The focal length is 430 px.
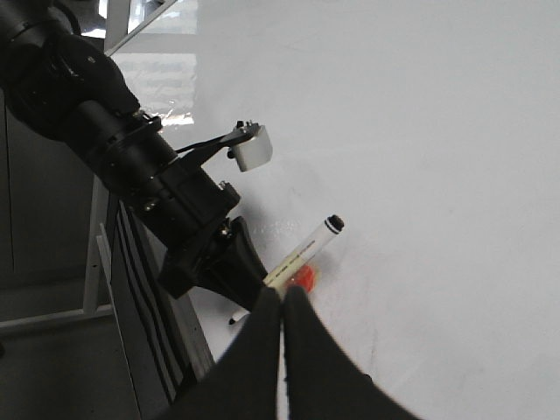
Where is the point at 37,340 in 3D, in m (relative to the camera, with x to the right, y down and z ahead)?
(-0.693, 0.394, 1.217)

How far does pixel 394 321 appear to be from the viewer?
0.332 metres

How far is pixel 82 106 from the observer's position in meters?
0.294

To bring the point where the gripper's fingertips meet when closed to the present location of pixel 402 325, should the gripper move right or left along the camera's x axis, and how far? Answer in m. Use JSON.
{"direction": "right", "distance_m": 0.089}

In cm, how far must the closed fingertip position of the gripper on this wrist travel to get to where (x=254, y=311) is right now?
2.4

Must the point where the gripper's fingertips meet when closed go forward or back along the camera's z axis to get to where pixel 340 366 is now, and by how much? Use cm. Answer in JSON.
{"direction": "back", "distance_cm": 4.4}

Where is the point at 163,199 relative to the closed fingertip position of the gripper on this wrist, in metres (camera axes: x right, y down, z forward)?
(-0.086, -0.033, 0.187)

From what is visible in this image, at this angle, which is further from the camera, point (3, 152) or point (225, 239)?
point (3, 152)

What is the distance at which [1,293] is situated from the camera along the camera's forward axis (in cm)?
123.4

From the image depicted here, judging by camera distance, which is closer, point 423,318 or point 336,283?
point 423,318

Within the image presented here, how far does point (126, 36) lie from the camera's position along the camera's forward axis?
0.728 meters

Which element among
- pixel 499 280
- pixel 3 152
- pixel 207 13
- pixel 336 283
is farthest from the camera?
pixel 3 152

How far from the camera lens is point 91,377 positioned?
1.178m

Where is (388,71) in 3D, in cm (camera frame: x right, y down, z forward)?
(10.8, -13.4, 44.5)

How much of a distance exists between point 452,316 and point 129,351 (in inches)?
24.78

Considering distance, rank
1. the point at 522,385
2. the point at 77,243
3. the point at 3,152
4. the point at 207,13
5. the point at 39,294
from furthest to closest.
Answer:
the point at 39,294, the point at 77,243, the point at 3,152, the point at 207,13, the point at 522,385

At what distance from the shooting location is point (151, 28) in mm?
730

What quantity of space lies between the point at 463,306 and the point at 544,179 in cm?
11.3

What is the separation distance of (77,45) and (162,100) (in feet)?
1.081

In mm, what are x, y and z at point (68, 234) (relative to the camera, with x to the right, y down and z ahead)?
(-562, 89, 1129)

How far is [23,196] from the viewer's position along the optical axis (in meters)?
1.031

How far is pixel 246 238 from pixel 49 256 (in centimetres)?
103.7

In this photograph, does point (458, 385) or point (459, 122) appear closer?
point (458, 385)

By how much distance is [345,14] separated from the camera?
0.517 meters

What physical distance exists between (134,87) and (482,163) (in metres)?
0.517

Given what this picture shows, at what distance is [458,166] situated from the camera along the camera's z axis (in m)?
0.362

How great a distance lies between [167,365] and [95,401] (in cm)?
71.9
